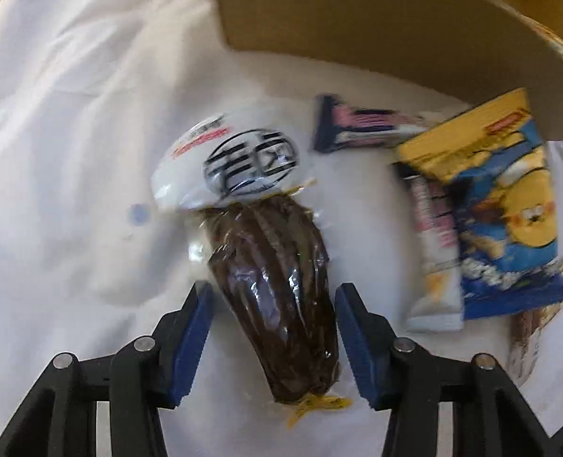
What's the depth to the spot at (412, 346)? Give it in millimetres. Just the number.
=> 75
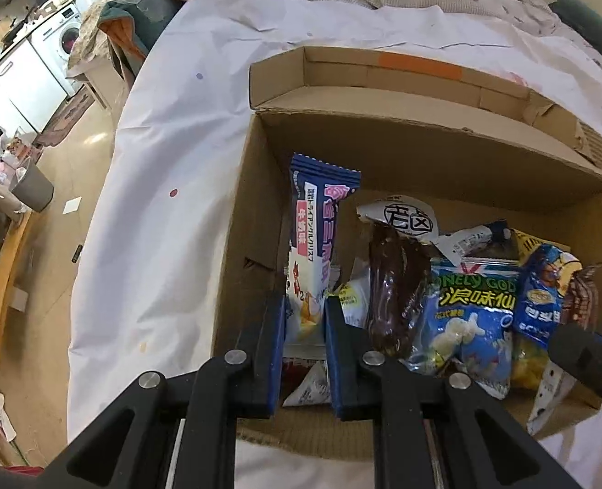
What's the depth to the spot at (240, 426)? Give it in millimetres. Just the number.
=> 127
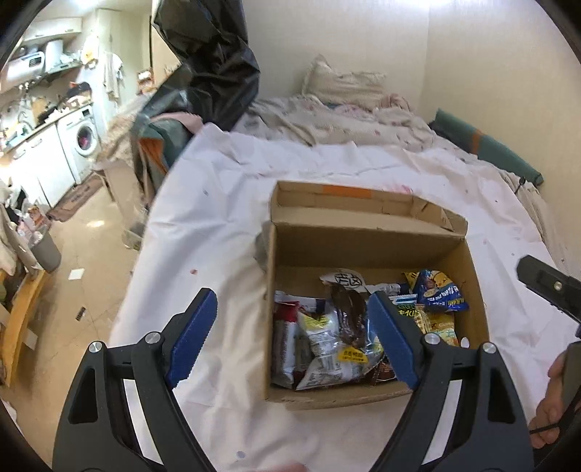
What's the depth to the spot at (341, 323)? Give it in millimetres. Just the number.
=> 229
